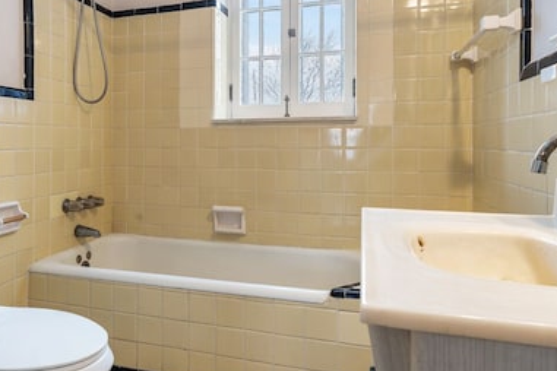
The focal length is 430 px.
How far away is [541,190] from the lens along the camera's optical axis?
150cm

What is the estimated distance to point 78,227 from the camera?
7.41 ft

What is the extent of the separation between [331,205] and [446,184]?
0.57 meters

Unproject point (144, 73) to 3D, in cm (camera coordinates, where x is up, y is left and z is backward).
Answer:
(69, 83, -251)

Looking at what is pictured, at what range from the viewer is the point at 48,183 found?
2052mm

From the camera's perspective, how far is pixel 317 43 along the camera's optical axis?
2462 mm

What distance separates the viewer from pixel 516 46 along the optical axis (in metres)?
1.65

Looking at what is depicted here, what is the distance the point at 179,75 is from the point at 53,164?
88 cm

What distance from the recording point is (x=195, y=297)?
178cm

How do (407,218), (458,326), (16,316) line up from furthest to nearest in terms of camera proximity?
(16,316)
(407,218)
(458,326)

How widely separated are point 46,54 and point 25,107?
310 millimetres

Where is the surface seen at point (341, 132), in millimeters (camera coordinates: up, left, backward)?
(293, -323, -2356)

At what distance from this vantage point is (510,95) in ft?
5.67

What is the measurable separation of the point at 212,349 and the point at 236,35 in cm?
174

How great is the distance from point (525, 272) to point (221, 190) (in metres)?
1.70

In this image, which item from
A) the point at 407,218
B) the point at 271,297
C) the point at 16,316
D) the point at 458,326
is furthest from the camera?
the point at 271,297

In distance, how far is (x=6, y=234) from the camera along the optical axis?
180 centimetres

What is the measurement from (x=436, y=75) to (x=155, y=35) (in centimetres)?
159

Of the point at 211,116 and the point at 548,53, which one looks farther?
the point at 211,116

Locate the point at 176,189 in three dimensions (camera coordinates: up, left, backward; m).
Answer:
(-0.02, 0.62, -2.53)

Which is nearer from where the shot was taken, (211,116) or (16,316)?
(16,316)

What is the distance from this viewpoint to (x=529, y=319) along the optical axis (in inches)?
20.8

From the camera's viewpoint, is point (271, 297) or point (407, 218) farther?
point (271, 297)
